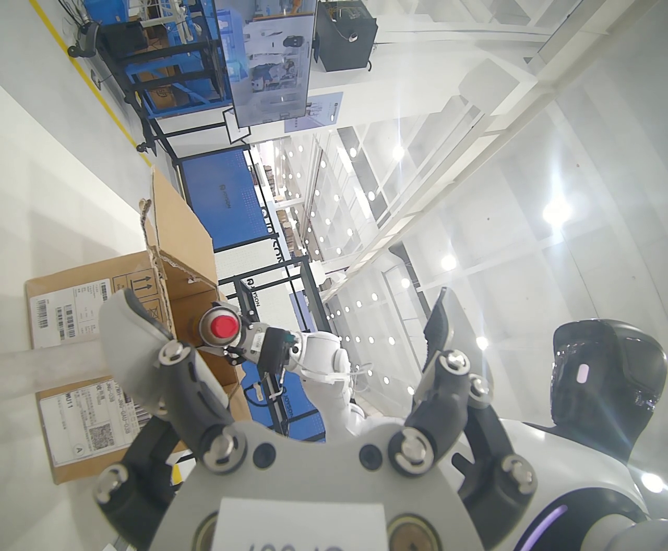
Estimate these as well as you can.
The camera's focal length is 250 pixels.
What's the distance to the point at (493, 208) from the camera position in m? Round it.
4.9 m

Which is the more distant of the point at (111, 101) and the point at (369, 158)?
The point at (369, 158)

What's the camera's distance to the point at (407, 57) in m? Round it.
3.4 m

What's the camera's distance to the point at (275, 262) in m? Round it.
3.4 m

